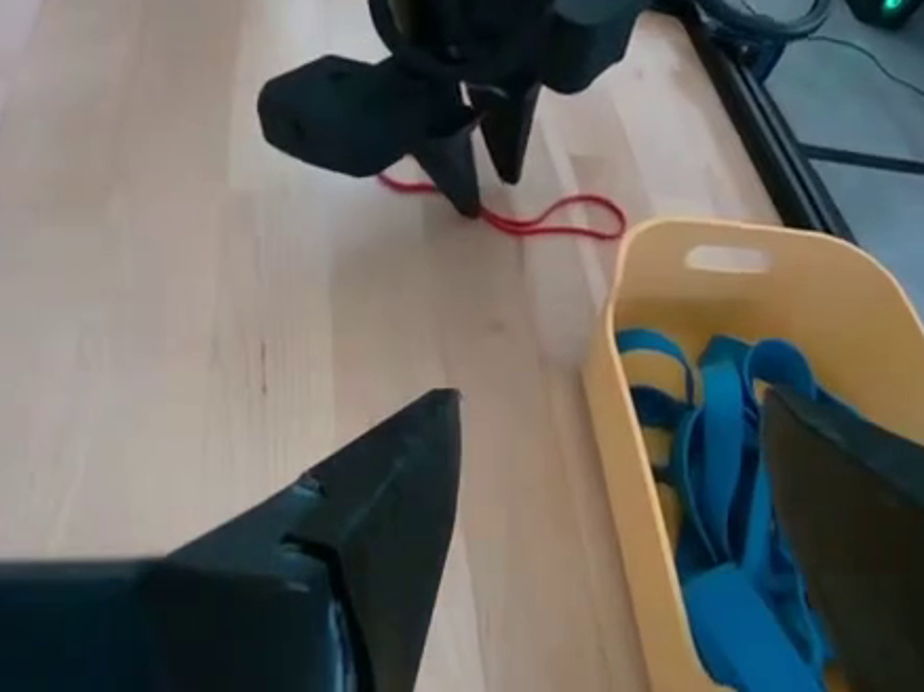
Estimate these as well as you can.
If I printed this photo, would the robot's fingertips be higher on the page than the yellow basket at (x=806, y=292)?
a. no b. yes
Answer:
a. no
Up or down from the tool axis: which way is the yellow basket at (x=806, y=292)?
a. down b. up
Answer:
a. down
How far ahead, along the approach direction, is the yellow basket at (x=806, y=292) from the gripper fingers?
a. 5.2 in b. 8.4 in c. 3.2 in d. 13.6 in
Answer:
b. 8.4 in
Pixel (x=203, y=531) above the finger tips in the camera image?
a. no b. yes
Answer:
a. no
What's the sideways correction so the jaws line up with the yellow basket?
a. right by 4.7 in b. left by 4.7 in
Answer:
a. right by 4.7 in
